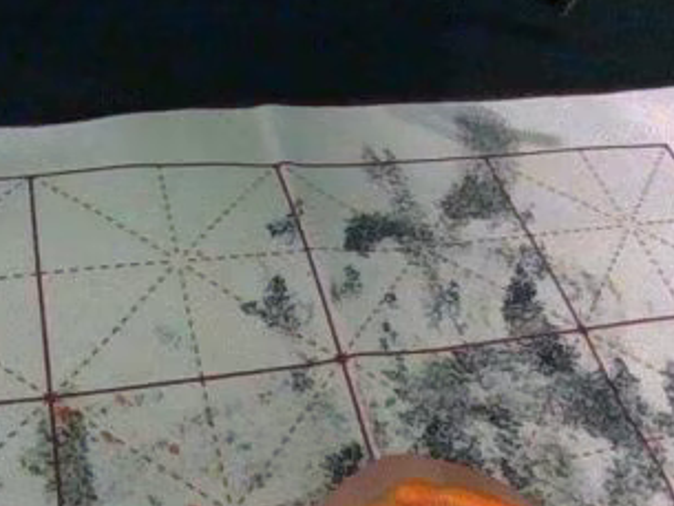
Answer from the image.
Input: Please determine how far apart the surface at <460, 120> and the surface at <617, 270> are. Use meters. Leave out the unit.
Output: 0.104
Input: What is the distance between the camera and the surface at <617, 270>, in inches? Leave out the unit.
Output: 14.2
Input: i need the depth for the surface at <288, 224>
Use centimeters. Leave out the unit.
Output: 34.4
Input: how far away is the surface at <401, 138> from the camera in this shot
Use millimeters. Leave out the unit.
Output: 395
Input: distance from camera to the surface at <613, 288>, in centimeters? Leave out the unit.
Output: 35.3
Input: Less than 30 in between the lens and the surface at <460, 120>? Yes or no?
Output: Yes
